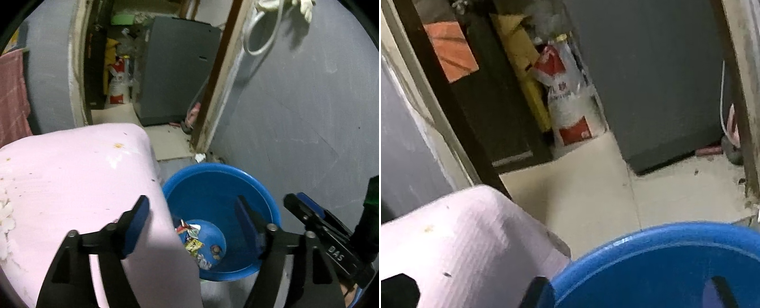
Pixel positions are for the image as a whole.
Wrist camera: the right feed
Could you check which is nearer to the camera, the grey cabinet near (642,53) or the surface at (601,305)? Return JSON. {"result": "surface at (601,305)"}
Could you check which is nearer to the camera, the sack near (569,99) or the surface at (757,74)? Return JSON. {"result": "surface at (757,74)"}
Could you check which is nearer to the camera, the surface at (498,129) or the surface at (426,290)? Return JSON. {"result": "surface at (426,290)"}
